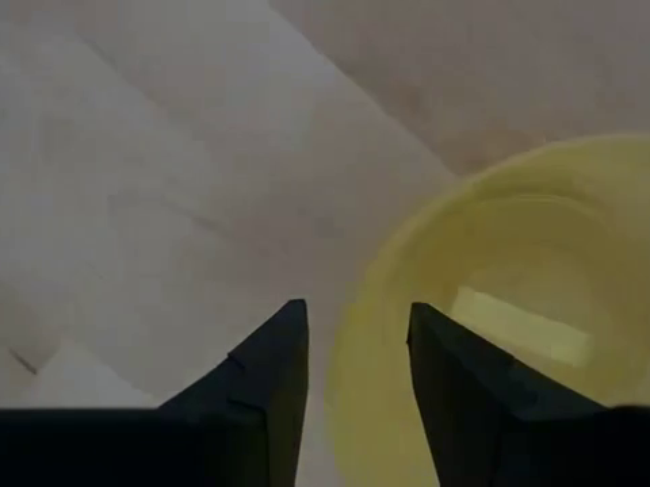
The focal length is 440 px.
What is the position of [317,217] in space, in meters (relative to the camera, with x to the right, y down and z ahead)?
(-0.003, -0.008, 0.138)

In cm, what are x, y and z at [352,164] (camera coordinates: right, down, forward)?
(0.8, -2.4, 13.3)

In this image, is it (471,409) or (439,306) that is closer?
(471,409)

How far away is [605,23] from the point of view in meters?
0.118

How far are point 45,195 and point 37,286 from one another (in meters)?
0.034

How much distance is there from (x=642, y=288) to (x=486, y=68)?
0.083 metres

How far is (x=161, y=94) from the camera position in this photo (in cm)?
13.1

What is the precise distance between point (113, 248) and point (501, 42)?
0.136 m

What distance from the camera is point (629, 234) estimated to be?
132 millimetres

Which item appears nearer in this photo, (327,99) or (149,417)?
(149,417)

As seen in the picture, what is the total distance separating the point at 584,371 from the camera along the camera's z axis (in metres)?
0.146

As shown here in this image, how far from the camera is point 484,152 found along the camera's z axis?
5.08 inches

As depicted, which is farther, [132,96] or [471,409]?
[132,96]

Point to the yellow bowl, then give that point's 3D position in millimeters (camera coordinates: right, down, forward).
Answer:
[530, 292], at (65, 16, 140)

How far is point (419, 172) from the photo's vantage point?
13.2cm

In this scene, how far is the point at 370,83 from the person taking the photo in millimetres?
126

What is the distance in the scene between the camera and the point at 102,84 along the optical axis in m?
0.132

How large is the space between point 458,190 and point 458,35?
0.140 ft
